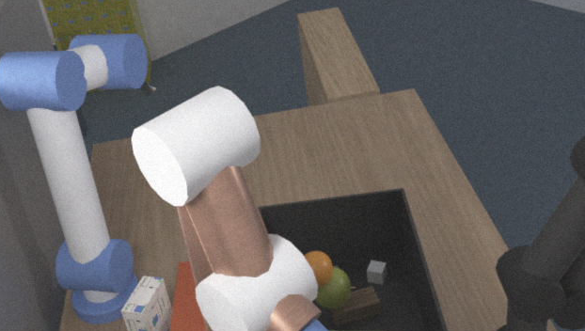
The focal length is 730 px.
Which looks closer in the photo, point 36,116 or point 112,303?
point 36,116

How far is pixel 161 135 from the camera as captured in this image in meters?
0.762

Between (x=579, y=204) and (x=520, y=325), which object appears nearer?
(x=579, y=204)

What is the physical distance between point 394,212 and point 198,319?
1.497ft

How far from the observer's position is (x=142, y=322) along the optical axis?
4.255 feet

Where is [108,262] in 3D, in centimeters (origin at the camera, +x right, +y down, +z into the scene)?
(-36.5, 19.3, 144.4)

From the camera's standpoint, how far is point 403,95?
2129 mm

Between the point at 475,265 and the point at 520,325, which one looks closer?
the point at 520,325

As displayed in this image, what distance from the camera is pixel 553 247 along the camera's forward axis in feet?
3.738

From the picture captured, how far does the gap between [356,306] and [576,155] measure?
20.63 inches

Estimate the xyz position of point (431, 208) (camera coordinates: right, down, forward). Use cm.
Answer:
(32.1, 9.9, 169.1)

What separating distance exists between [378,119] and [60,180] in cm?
96.8

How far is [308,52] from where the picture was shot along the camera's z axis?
2.666 m

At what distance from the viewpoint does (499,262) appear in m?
1.235

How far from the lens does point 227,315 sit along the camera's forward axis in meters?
0.824

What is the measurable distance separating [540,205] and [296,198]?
140.1 centimetres

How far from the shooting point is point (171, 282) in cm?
159.0

